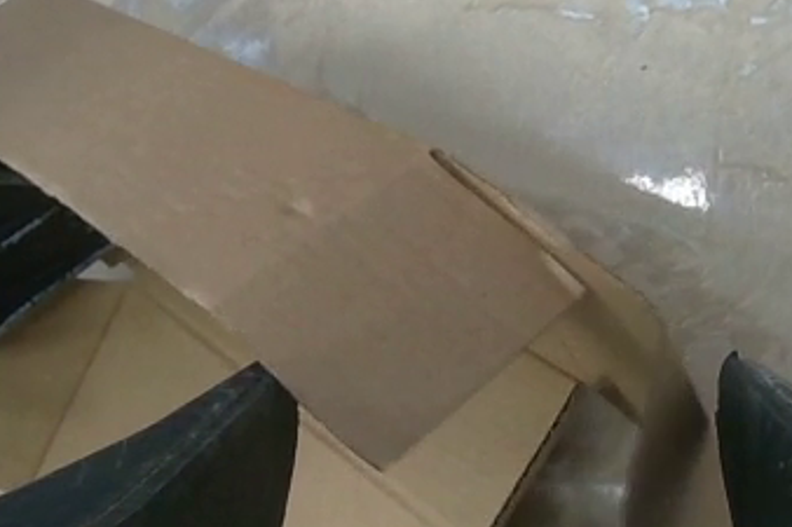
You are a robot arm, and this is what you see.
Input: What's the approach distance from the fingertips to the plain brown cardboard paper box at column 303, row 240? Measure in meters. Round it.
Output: 0.02 m
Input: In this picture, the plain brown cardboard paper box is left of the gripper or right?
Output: left
